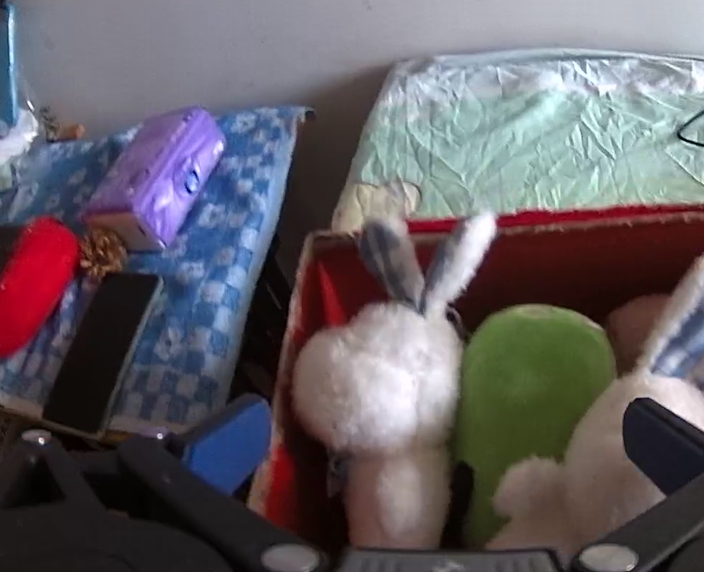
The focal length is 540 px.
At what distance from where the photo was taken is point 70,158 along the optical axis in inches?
28.43

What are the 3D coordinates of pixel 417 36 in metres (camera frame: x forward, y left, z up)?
(0.597, -0.069, 0.297)

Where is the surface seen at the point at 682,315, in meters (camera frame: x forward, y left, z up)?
(0.168, -0.117, -0.012)

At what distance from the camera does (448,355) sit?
21.4 centimetres

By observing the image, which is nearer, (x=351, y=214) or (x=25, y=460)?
(x=25, y=460)

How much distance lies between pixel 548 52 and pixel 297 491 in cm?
53.4

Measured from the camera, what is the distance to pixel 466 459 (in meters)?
0.22

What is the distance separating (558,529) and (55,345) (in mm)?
477

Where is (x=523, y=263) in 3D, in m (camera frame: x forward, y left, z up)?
(0.262, -0.085, 0.011)

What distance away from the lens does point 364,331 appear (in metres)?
0.21

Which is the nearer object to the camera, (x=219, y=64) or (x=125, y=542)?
(x=125, y=542)

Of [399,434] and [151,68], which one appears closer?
[399,434]

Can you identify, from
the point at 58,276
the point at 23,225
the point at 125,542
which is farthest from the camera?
the point at 23,225

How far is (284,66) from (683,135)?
1.607ft

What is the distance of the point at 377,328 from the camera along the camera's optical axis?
0.702 ft

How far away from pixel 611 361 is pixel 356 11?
0.53 meters

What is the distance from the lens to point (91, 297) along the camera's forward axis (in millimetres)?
499

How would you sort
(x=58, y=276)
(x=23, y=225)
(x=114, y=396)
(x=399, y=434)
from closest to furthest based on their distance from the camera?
(x=399, y=434), (x=114, y=396), (x=58, y=276), (x=23, y=225)

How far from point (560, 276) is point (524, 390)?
85 mm

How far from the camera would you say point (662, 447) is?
0.334ft

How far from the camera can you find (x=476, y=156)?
0.48m

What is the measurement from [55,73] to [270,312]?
52.9 cm

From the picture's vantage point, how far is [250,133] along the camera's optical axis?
60.7 cm
